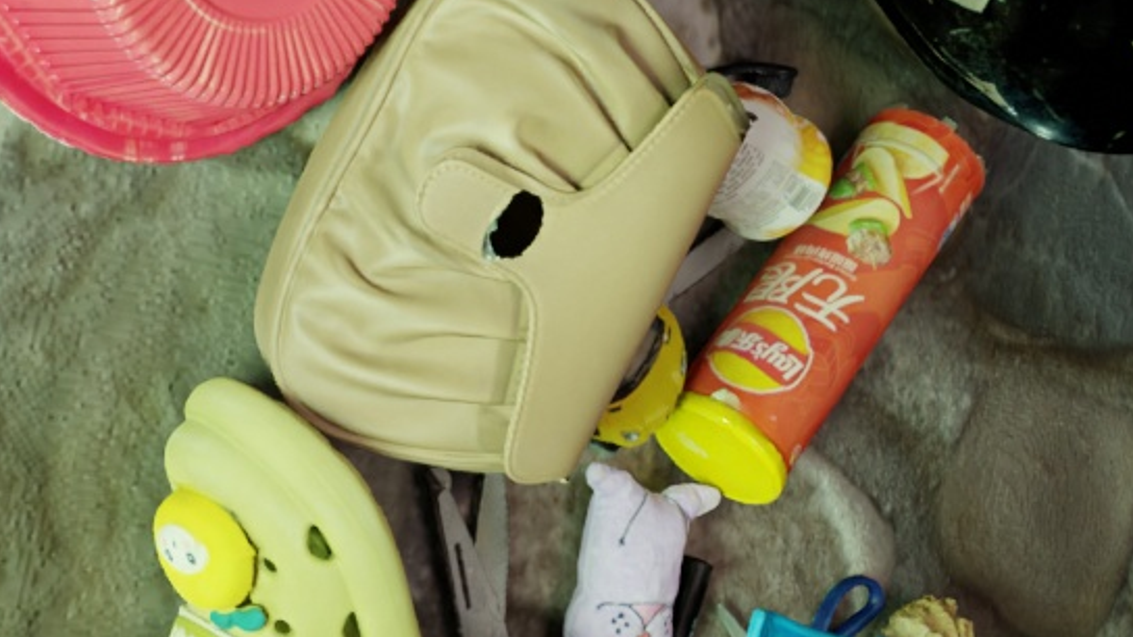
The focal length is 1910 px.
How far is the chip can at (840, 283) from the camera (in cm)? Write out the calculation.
Edge pixels: (939, 119), (699, 482)
Actual size parallel to the image plane ≈ 21.4 cm
Size in pixels = √((939 - 699)² + (482 - 119)²) = 435 px
Distance from the camera = focal length · actual size / size in pixels = 1910 · 21.4 / 435 = 94.0 cm
